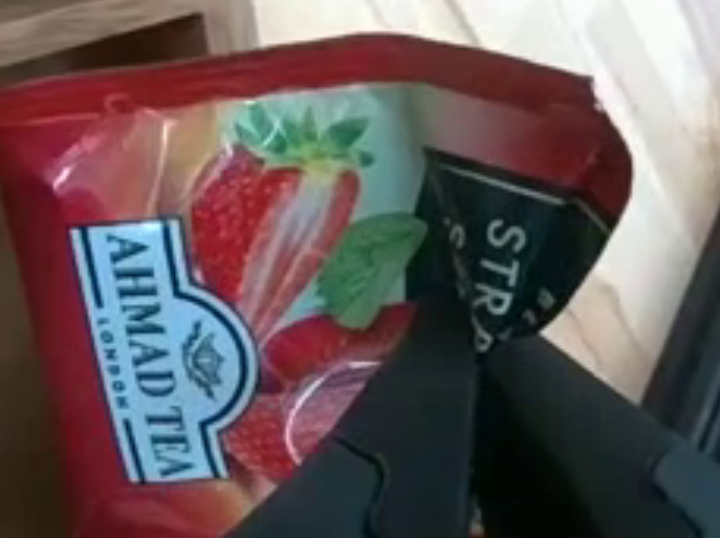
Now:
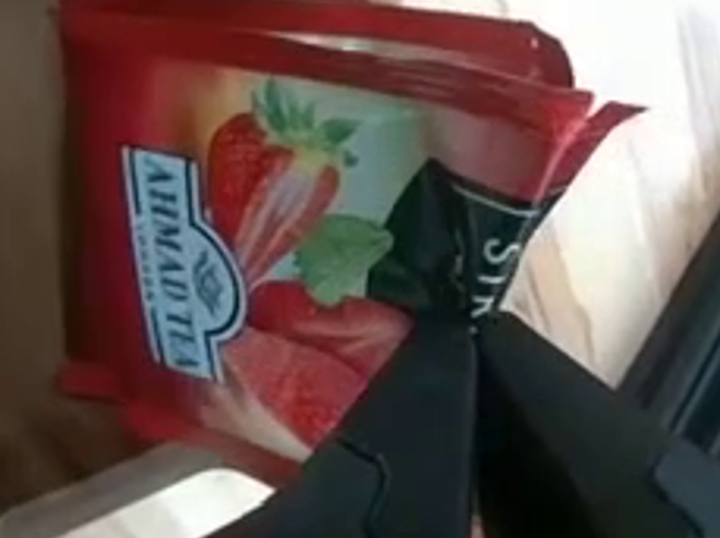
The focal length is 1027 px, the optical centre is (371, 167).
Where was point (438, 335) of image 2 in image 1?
on the gripper
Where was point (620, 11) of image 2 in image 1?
out of view
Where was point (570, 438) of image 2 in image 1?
on the gripper
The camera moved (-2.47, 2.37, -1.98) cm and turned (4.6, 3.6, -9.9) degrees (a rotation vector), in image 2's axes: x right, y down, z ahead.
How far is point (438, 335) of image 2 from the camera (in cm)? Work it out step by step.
Same point in image 1: it moves with the camera, so can't triangulate
Estimated depth ≈ 9.8 cm
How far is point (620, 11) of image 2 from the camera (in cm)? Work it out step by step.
Same point in image 1: out of view, so can't triangulate
Estimated depth ≈ 30.3 cm
